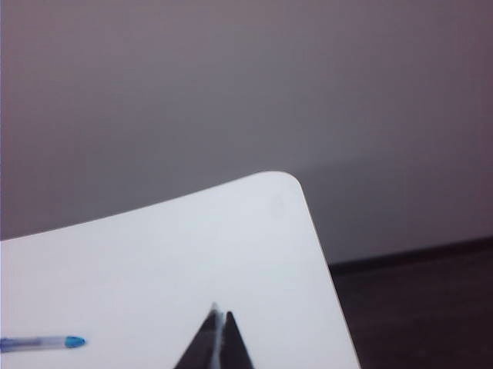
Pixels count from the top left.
To center the pen on the gripper's axis, what sideways and vertical motion is required? -> left 24.2 cm and down 24.8 cm
How much does the wrist need to advance for the fingertips to be even with the pen? -> around 15.1 cm
